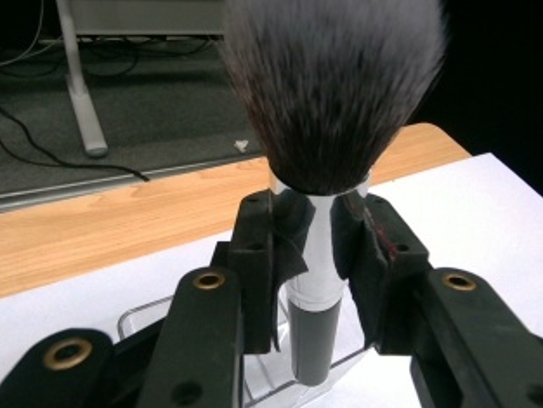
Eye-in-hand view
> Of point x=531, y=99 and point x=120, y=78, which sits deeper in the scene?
Point x=120, y=78.
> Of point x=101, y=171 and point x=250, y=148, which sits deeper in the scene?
Point x=250, y=148.
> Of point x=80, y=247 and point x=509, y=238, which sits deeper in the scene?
Point x=509, y=238.
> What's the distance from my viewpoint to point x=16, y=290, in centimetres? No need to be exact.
~29 cm.
